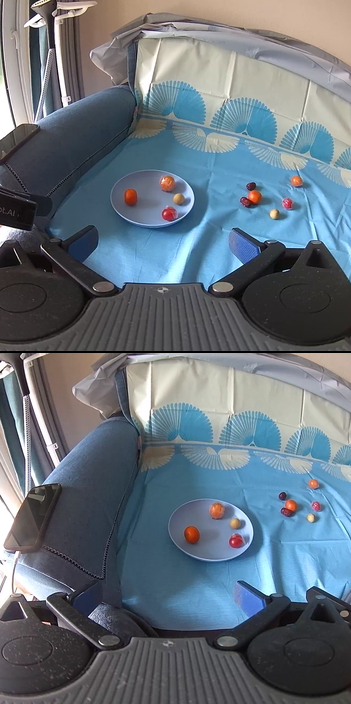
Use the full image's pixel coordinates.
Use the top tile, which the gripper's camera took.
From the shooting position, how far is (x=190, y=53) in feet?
2.171

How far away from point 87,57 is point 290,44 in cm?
102.5

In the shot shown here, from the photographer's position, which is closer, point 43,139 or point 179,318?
point 179,318

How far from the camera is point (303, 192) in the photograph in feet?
1.722

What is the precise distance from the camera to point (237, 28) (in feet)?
2.023

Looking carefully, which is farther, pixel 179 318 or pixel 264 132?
pixel 264 132

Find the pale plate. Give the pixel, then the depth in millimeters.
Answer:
[122,207], 428 millimeters

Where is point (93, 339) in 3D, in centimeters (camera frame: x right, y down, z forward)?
(-1.9, 3.8, 3.3)

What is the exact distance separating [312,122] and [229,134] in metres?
0.354

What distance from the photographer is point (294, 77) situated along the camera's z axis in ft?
1.962

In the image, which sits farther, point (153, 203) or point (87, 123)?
point (87, 123)

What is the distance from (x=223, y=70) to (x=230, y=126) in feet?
0.715

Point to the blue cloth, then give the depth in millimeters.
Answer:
(219, 243), 381 millimeters

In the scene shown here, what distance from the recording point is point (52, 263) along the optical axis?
0.067 m

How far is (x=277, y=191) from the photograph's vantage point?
523 millimetres

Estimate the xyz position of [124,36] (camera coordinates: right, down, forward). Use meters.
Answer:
(-0.196, -0.562, 0.654)

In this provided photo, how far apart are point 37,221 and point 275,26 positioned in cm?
105.5

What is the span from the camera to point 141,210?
0.434m

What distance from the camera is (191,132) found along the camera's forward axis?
0.761 m
